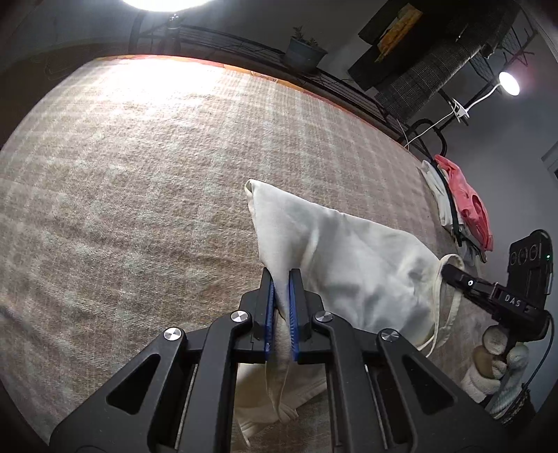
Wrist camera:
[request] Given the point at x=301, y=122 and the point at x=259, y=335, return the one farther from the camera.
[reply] point at x=301, y=122
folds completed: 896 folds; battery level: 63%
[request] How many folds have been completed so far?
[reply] 896 folds have been completed.
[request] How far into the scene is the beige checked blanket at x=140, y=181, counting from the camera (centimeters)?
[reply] 15.0
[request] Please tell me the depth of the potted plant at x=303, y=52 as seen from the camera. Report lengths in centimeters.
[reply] 57.8
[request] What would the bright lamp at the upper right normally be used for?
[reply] It's normally used to light up the area around it.
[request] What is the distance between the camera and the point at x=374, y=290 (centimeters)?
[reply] 17.6
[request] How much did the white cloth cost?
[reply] The photo can't show its price.
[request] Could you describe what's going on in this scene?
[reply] A black two-fingered gripper is reaching over a table or bed covered with checked fabric, where it seems to be holding up part of a white cloth. A second black gripper on the right is by the edge of the same cloth. Lights, a small plant and some more fabric can be seen in the background.
